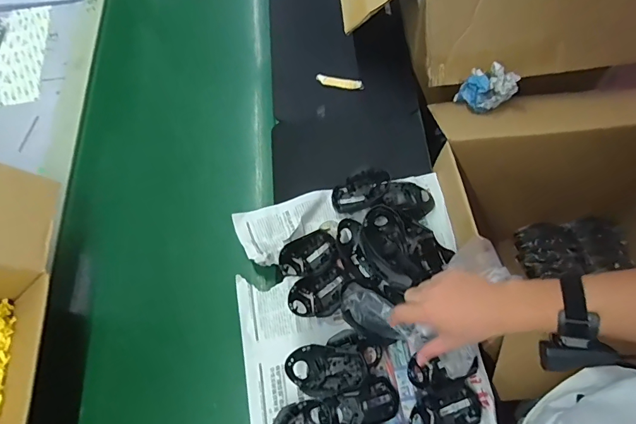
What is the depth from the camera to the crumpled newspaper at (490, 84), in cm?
81.3
